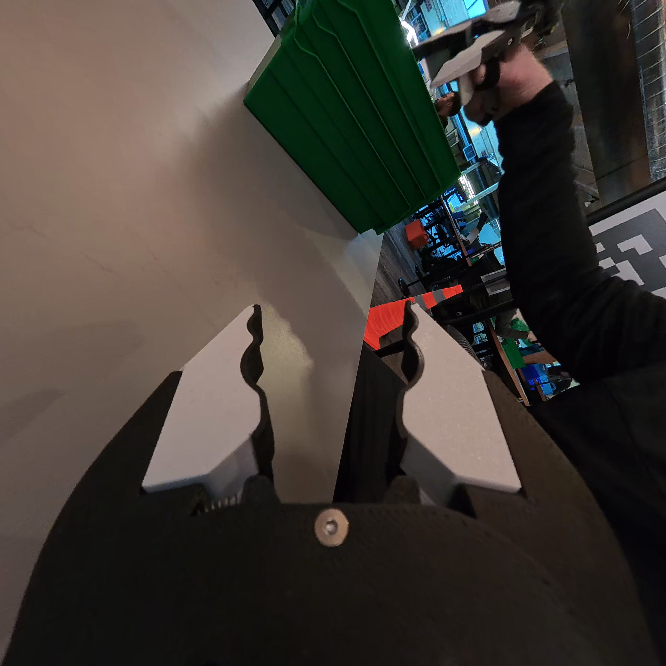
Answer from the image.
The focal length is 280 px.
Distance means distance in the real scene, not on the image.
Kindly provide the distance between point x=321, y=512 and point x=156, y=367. 14.1 centimeters
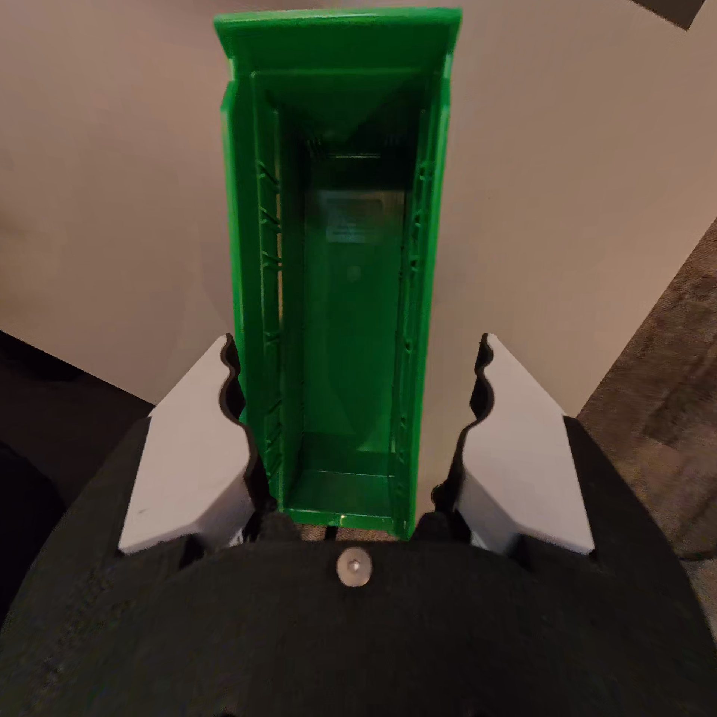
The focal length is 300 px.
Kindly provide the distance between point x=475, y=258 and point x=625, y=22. 23.1 centimeters
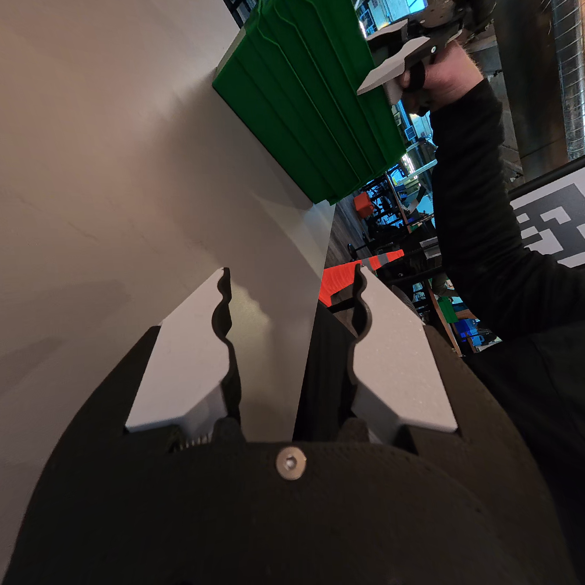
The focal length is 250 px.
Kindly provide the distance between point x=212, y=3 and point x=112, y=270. 63.9 centimeters
